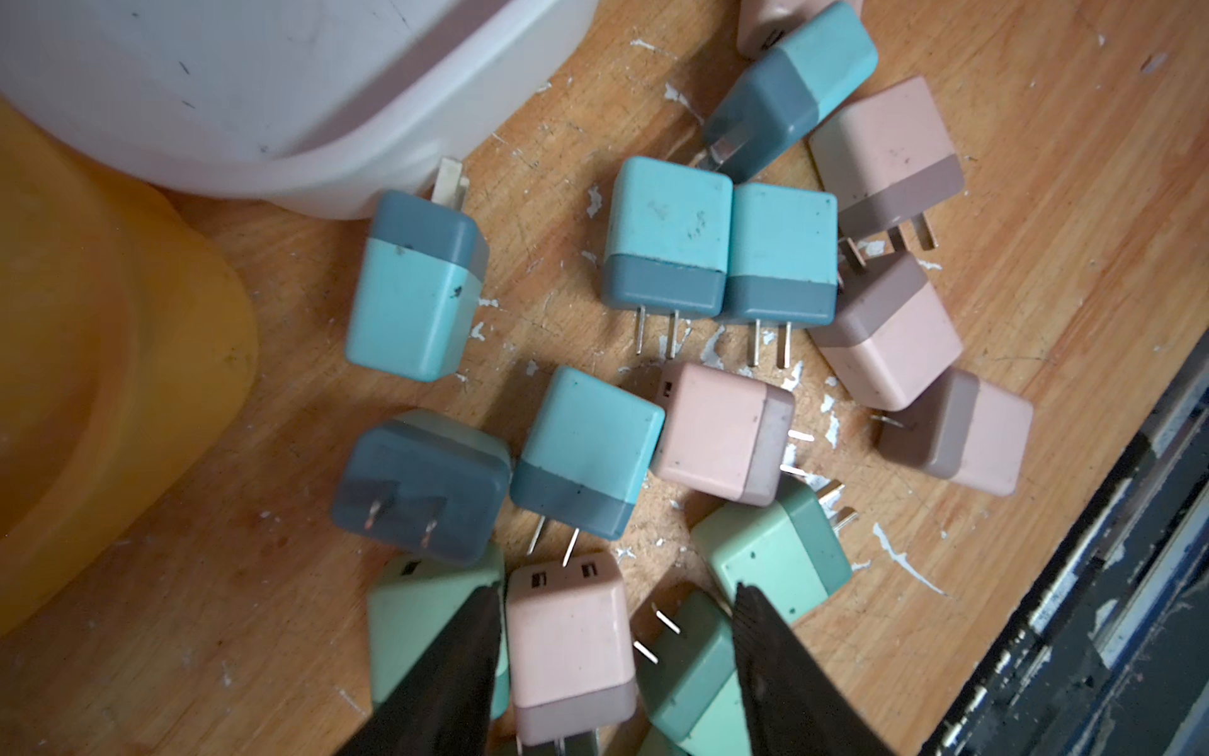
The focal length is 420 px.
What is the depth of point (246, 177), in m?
0.084
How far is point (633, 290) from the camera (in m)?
0.141
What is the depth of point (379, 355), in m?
0.114
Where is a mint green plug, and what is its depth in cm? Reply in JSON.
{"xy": [774, 547], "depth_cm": 15.2}
